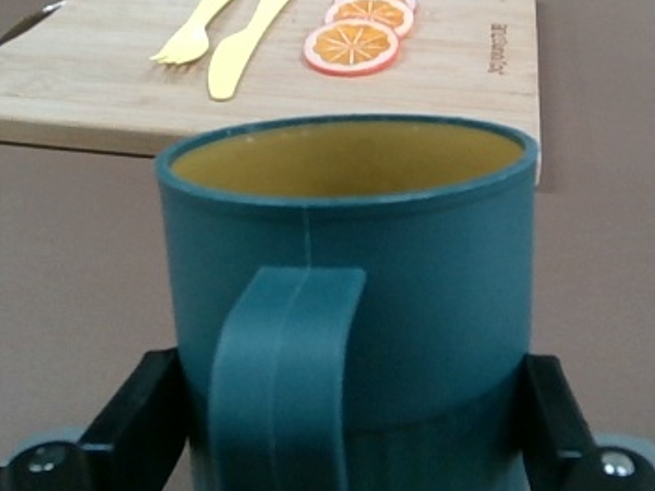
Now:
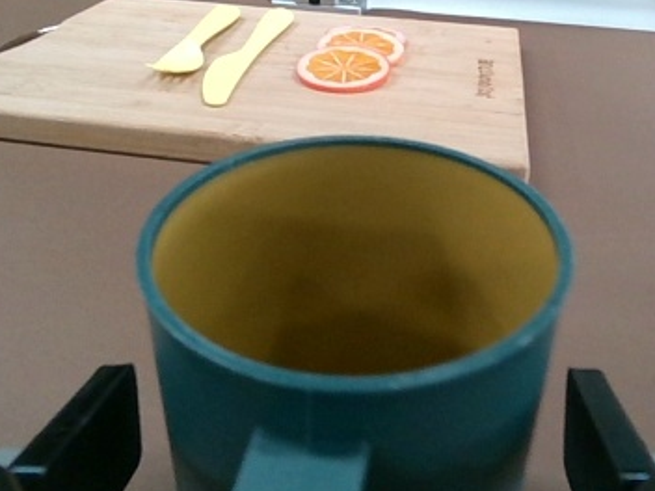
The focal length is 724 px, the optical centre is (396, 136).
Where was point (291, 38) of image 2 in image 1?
[298, 7]
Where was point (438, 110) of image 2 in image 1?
[448, 93]
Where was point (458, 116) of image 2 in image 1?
[469, 99]
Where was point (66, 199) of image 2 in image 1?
[78, 214]
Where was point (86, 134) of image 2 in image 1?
[95, 138]
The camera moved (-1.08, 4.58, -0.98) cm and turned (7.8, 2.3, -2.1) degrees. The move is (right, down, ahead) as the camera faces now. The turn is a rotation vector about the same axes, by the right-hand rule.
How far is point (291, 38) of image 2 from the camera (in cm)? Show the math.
Same point in image 1: (298, 7)
Lens distortion: small
With the camera's turn undone = (298, 7) rotated by (-7.8, -2.3, 2.1) degrees = (273, 102)
Disparity in y = 102 - 38 = 64 px
Pixels from centre = 102 - 136 = -34 px
Depth = (focal length * move down - pixels from centre * move ahead) / disparity = (724 * 4.58 - (-34) * (-0.98)) / 64 = (3315.92 - 33.32) / 64 = 3282.6 / 64 = 51.3 cm
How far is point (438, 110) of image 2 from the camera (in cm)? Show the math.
Same point in image 1: (448, 93)
Lens distortion: small
With the camera's turn undone = (448, 93) rotated by (-7.8, -2.3, 2.1) degrees = (419, 193)
Disparity in y = 193 - 110 = 83 px
Pixels from centre = 193 - 136 = 57 px
Depth = (focal length * move down - pixels from centre * move ahead) / disparity = (724 * 4.58 - 57 * (-0.98)) / 83 = (3315.92 - (-55.86)) / 83 = 3371.78 / 83 = 40.6 cm
